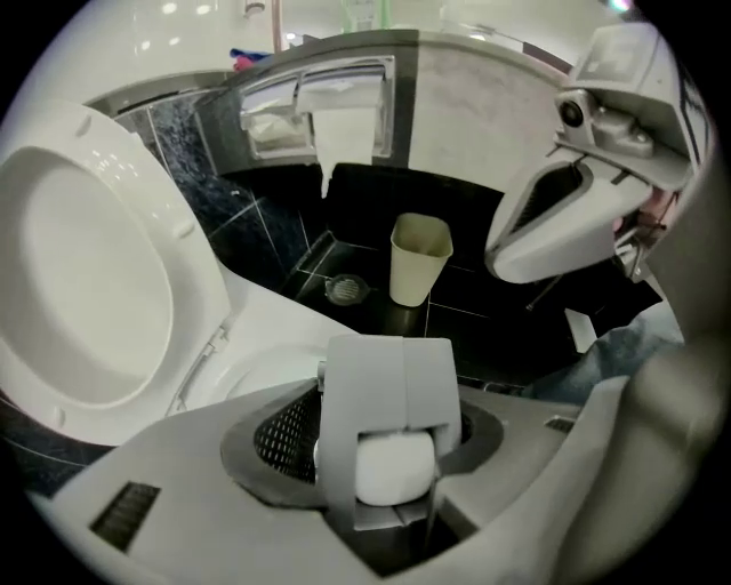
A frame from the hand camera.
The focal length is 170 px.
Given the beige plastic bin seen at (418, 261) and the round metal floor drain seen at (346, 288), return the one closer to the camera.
beige plastic bin
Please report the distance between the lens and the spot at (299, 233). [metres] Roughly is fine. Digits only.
0.85
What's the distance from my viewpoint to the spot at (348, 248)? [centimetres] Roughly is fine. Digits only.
102
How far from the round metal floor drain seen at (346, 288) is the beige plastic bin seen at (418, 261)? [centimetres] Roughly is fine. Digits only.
41
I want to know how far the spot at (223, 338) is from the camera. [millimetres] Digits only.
238
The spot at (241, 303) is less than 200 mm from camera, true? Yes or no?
no
